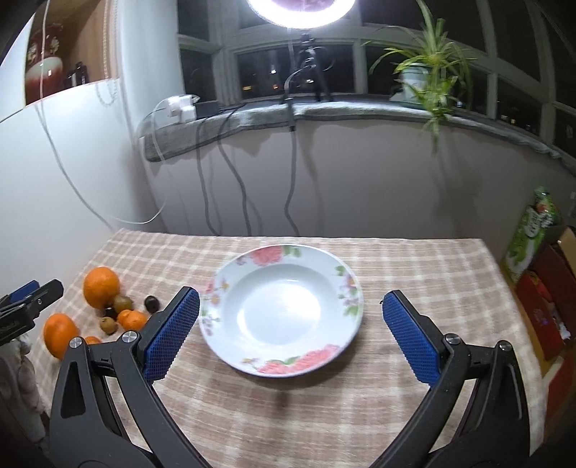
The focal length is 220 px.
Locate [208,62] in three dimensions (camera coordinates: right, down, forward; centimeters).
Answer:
(-43.0, -87.7, 88.2)

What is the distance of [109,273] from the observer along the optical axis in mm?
254

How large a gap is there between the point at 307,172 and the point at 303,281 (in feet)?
0.931

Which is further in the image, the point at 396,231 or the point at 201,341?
the point at 396,231

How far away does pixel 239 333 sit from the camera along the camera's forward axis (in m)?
0.218

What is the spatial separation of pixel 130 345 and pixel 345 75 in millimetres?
1272

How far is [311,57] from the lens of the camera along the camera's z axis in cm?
40.0

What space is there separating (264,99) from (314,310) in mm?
1180

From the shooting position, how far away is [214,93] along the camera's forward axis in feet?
3.263

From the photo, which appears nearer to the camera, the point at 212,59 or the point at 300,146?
the point at 300,146

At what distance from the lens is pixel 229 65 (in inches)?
36.93

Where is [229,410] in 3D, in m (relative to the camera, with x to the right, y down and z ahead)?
(-0.057, 0.174, 0.150)

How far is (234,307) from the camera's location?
246 mm

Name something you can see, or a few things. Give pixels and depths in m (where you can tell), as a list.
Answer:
- potted plant (421,79): 0.352 m
- green carton (532,230)
- empty white floral plate (281,309): 0.248 m

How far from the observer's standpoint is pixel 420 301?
0.233 metres

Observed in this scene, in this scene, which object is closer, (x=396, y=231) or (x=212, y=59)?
(x=396, y=231)

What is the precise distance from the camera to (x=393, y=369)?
6.74 inches

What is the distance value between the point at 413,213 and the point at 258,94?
3.419 ft
